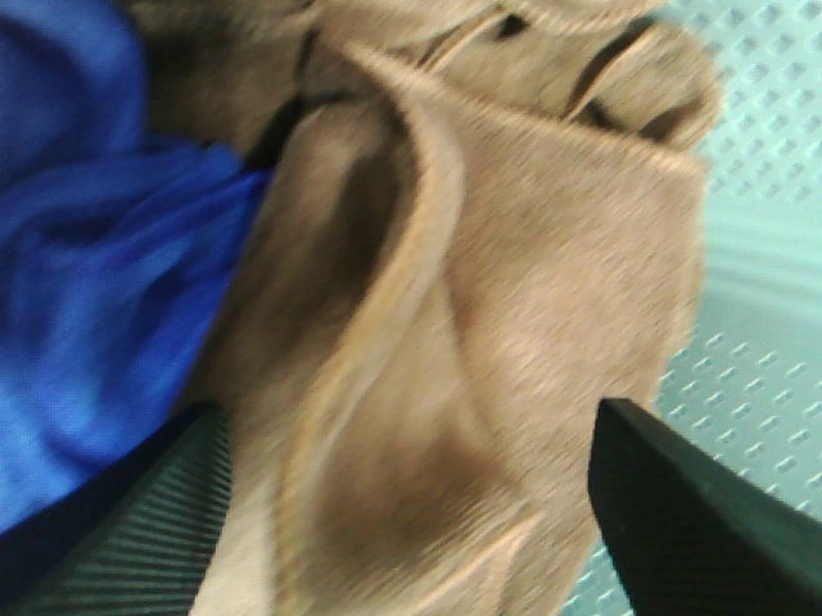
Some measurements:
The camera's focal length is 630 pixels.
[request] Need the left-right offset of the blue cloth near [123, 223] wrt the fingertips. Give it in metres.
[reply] 0.051 left
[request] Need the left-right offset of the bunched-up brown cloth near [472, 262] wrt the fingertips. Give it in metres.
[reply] 0.021 right
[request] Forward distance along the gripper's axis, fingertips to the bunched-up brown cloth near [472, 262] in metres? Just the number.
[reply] 0.080
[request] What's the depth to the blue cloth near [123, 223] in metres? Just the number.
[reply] 0.115
